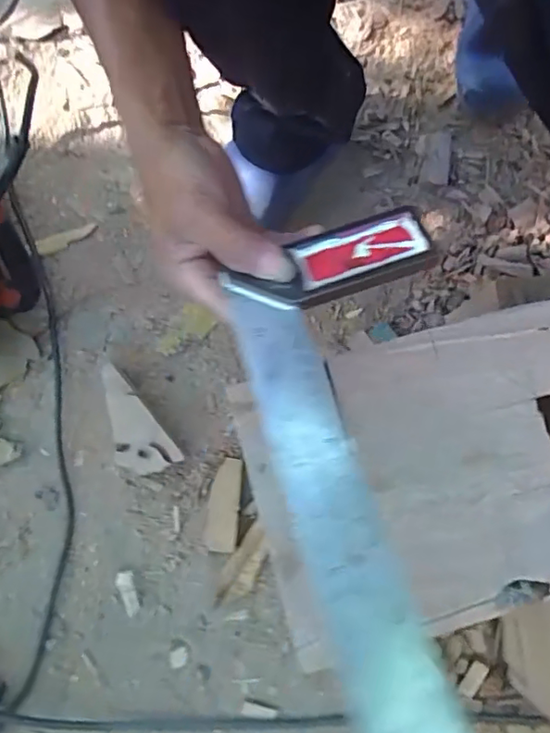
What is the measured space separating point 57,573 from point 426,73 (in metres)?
0.707

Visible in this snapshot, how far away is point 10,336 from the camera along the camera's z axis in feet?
1.924

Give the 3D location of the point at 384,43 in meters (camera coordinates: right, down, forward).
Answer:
(0.134, -0.395, 0.667)

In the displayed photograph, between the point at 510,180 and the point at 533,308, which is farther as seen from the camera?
the point at 510,180

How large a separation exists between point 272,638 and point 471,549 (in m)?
0.326

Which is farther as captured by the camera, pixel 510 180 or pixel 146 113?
pixel 510 180

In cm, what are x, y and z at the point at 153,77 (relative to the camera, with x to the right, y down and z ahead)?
(-7.3, -17.3, 32.6)

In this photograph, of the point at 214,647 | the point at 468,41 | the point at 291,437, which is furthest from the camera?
the point at 468,41

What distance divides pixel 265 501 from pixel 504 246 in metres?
0.440

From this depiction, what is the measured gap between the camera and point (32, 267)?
581 mm

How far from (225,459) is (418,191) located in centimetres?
38.2

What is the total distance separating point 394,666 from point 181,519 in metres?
0.385

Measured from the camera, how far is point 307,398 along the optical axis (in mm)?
275

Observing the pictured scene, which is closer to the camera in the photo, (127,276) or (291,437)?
(291,437)

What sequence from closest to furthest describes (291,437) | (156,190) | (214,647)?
(291,437), (156,190), (214,647)

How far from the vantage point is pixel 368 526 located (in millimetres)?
240

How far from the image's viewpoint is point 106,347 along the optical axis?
0.595m

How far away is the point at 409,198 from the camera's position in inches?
25.24

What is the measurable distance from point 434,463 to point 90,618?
424mm

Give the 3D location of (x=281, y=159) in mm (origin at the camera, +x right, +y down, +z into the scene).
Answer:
(7, -211, 555)

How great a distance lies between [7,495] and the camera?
569 mm

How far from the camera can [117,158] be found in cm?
63.8

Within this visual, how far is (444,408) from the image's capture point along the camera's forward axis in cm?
31.9
